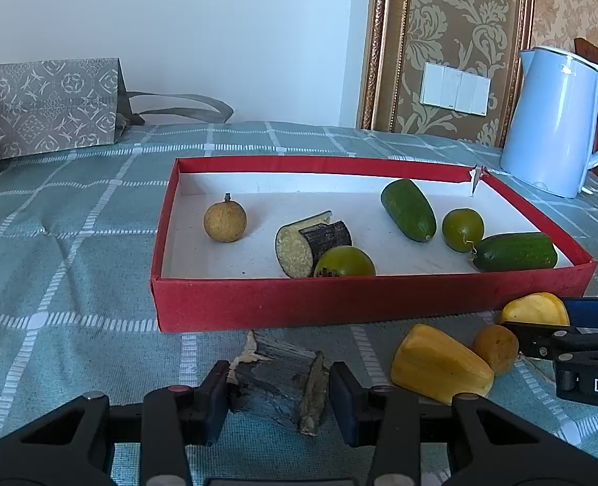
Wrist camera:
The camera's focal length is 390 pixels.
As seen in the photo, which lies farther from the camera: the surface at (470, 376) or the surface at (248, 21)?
surface at (248, 21)

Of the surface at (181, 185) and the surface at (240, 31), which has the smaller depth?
surface at (181, 185)

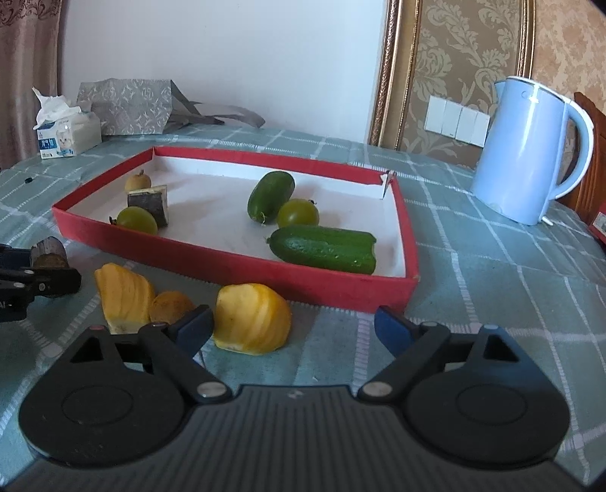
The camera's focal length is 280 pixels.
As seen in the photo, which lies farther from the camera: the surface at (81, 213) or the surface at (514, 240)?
surface at (514, 240)

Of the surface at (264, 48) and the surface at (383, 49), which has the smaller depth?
surface at (383, 49)

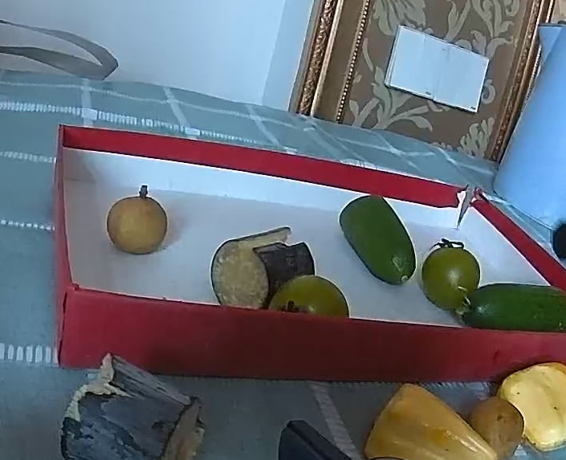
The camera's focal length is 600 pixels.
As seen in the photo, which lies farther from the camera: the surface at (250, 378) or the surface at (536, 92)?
surface at (536, 92)

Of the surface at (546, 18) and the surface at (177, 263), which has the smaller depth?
surface at (177, 263)

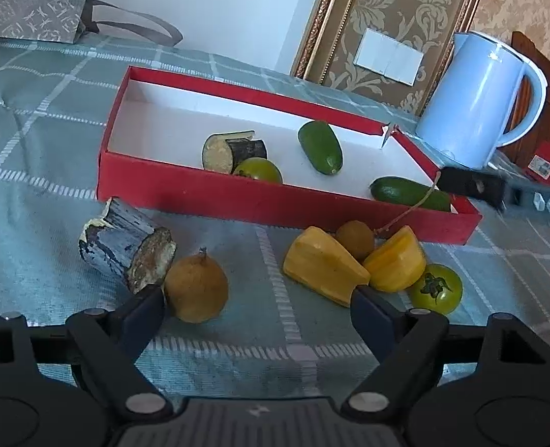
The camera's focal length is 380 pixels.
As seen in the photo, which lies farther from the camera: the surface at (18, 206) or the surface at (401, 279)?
surface at (401, 279)

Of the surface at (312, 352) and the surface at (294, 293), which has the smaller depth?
surface at (312, 352)

